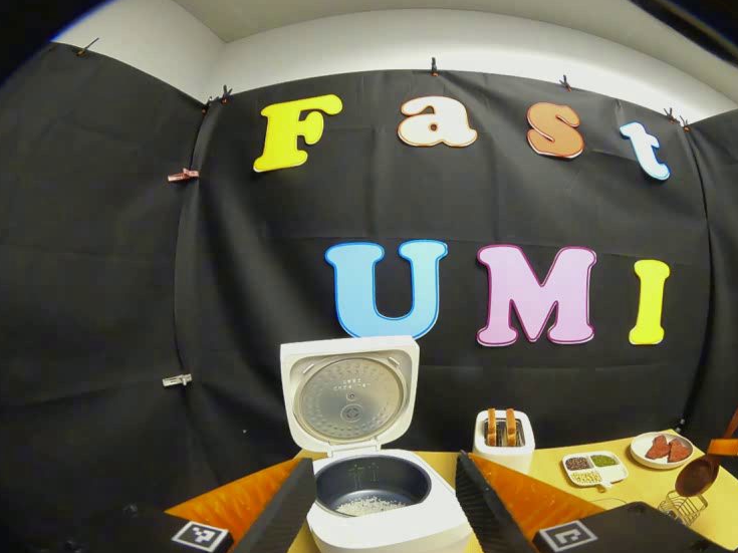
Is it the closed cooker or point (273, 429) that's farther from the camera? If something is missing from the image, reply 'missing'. missing
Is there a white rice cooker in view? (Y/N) Y
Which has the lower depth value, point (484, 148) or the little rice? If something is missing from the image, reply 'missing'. the little rice
